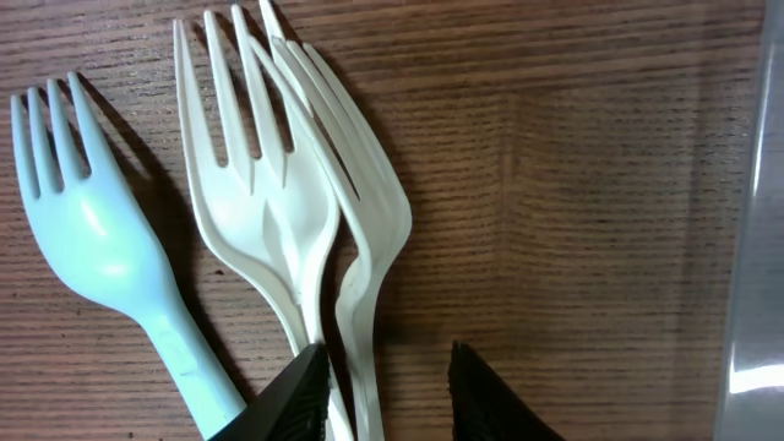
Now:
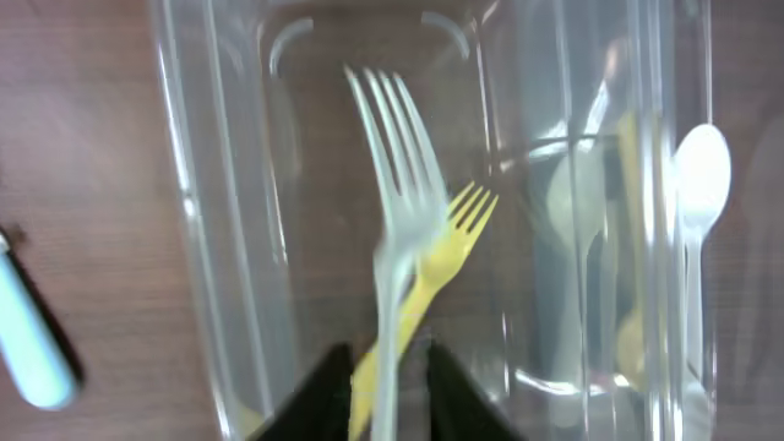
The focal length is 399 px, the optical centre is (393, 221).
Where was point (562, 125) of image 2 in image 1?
out of view
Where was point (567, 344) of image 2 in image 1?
out of view
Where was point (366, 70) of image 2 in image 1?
out of view
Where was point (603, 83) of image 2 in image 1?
out of view
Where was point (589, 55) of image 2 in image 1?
out of view
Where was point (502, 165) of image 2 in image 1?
out of view
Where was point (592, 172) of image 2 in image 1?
out of view
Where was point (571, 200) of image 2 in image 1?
out of view
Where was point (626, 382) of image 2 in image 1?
out of view
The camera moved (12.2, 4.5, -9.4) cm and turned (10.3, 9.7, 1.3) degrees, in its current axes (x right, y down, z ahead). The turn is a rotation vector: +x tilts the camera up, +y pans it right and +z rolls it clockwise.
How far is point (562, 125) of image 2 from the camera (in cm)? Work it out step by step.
Match in image 1: out of view, so can't triangulate
Estimated depth ≈ 22.0 cm
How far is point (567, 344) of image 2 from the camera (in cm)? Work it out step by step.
Match in image 1: out of view, so can't triangulate
Estimated depth ≈ 23.3 cm
